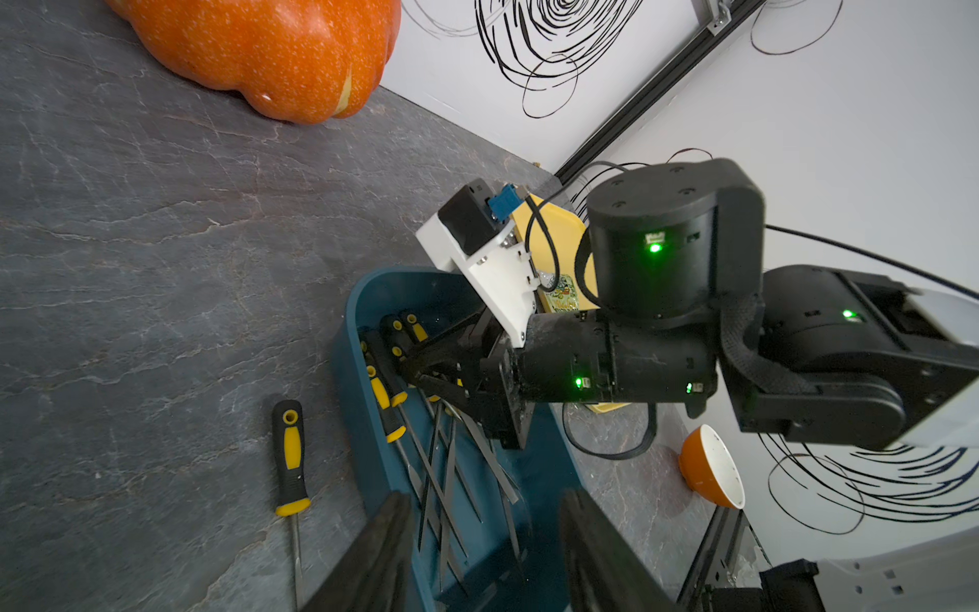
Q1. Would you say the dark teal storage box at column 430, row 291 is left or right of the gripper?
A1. left

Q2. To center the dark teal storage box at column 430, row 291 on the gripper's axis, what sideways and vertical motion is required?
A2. left by 50 mm, down by 36 mm

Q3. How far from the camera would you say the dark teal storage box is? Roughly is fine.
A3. 304 mm

